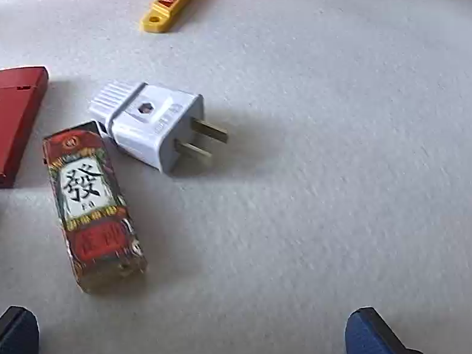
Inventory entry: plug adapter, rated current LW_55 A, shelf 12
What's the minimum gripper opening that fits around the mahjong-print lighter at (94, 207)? 2.4 cm
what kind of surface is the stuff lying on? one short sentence It's all on a plain, pale grey flat surface.
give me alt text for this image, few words White plug beside small patterned box
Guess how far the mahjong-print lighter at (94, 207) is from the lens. 12.4 cm
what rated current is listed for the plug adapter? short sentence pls The listed rated current is LW_55 A.
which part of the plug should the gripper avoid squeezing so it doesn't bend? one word Prongs
